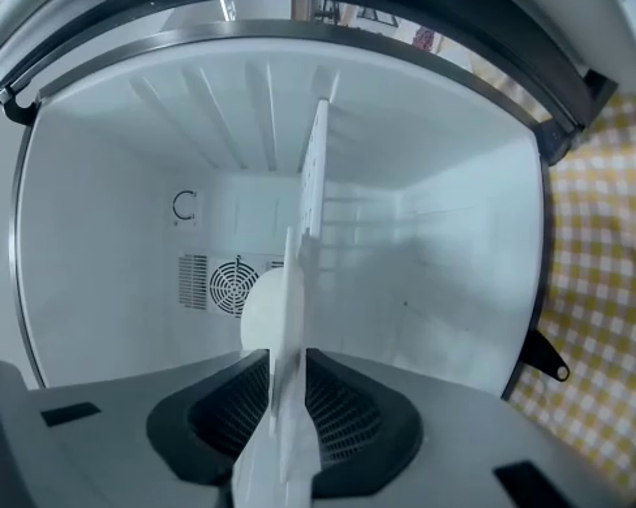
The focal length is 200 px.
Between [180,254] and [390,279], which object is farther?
[390,279]

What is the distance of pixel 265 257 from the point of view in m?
0.279

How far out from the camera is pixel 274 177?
273mm

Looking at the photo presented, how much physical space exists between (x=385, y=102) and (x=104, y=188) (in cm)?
27.6

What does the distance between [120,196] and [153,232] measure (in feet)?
0.271

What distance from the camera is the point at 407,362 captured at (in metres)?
0.256

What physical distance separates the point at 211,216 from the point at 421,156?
0.279 m

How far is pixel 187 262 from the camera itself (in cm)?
26.2

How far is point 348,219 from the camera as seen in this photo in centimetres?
29.9

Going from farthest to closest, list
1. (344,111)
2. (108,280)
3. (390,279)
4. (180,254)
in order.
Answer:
(390,279) → (180,254) → (108,280) → (344,111)

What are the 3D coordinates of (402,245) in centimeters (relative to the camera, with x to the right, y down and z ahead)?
(13.0, -1.3, 30.1)

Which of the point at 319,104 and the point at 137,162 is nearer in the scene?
the point at 319,104

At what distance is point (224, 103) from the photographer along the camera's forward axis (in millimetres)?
114

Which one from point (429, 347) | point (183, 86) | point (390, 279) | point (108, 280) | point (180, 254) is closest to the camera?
point (183, 86)

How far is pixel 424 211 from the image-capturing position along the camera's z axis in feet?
0.849

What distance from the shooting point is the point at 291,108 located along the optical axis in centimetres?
12.7

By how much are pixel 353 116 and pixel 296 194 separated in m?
0.160

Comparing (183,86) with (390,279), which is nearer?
(183,86)

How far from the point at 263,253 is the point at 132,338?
231mm

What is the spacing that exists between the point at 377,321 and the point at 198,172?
0.364 metres

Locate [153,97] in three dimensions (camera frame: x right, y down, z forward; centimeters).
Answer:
(-11.1, -11.5, 8.8)

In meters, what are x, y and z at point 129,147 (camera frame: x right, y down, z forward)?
(-0.204, -0.123, 0.144)

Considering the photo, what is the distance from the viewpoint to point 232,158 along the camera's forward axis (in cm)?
21.0
